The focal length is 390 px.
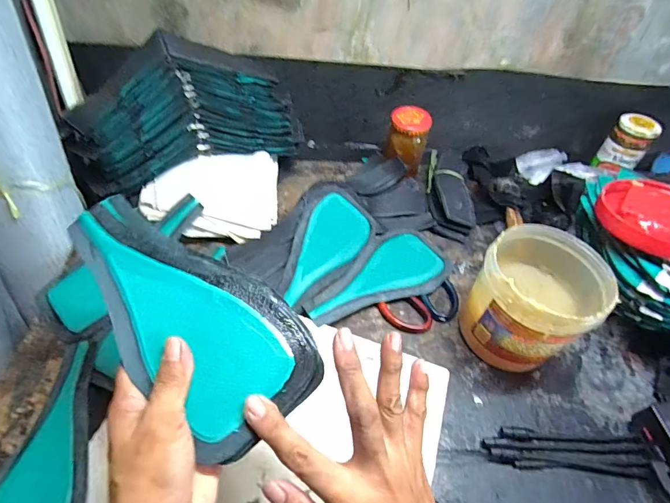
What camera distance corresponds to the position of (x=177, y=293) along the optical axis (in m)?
0.275

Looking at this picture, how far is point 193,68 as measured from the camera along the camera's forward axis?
0.499m

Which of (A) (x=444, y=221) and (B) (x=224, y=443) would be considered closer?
(B) (x=224, y=443)

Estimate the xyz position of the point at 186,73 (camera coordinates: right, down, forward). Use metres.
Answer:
(-0.191, -0.227, 0.498)

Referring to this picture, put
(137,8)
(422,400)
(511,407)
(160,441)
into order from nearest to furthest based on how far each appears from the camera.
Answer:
(160,441) < (422,400) < (511,407) < (137,8)

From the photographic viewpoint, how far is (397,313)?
49.1cm

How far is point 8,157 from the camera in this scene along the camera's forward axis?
16.71 inches

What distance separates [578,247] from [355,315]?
0.256 meters

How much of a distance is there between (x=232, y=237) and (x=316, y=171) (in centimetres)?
21.4

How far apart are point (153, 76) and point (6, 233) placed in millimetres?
264

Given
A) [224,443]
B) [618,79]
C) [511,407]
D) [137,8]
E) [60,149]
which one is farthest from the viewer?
[618,79]

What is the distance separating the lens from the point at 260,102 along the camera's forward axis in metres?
0.557

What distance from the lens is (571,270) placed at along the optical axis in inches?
19.54

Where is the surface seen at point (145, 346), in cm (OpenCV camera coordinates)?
(-12.8, 6.4, 26.3)

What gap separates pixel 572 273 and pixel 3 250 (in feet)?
2.346

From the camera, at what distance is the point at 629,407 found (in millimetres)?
435

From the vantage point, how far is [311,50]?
595 millimetres

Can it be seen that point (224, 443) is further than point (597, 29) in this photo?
No

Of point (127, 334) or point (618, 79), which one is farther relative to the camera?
point (618, 79)

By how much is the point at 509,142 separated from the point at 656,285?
38.0 centimetres

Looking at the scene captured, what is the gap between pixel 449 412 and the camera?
417 mm

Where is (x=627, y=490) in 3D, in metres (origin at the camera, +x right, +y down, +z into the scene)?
(0.285, 0.233, 0.382)

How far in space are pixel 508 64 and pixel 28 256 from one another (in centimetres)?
73.8
